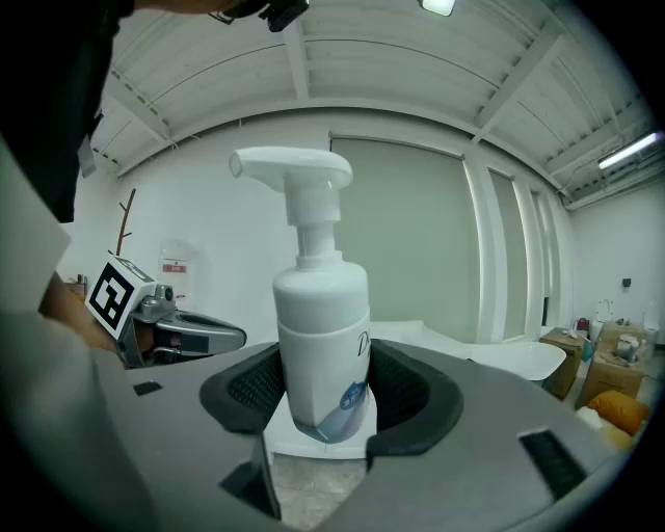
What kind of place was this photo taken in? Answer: It was taken indoors, in a room with white walls and a white beamed ceiling.
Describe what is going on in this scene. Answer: A white pump-top bottle is held between the dark jaws of a gripper in a white-walled room. Another gripper-like device with a black-and-white marker cube is on the left, and cardboard boxes and an orange item are on the right.
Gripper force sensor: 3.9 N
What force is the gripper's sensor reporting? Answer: 3.9 N
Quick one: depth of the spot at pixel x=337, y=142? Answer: Estimated at 1346 mm.
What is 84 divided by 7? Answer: 12
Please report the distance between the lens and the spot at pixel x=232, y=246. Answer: 1085 mm.
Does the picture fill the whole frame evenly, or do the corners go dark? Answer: The corners go dark, as is common with a very wide fisheye lens.
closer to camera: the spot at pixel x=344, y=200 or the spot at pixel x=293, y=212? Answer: The spot at pixel x=293, y=212 is closer to the camera.
